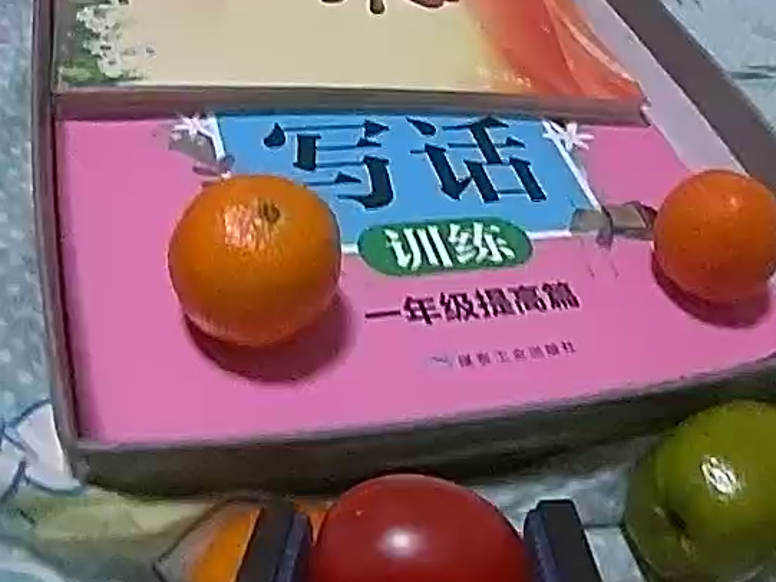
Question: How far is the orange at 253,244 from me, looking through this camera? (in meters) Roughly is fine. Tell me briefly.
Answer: Close to 0.19 m.

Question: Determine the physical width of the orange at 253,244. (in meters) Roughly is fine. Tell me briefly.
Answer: About 0.04 m across.

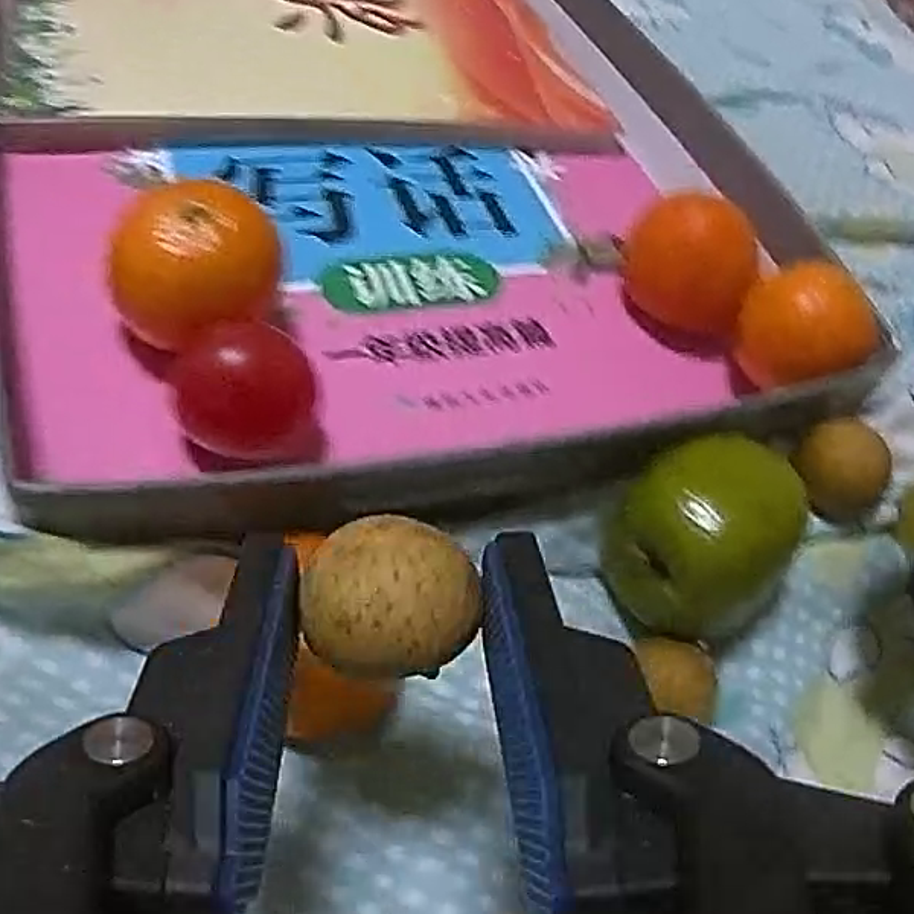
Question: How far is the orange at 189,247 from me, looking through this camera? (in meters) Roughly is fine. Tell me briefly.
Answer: Close to 0.19 m.

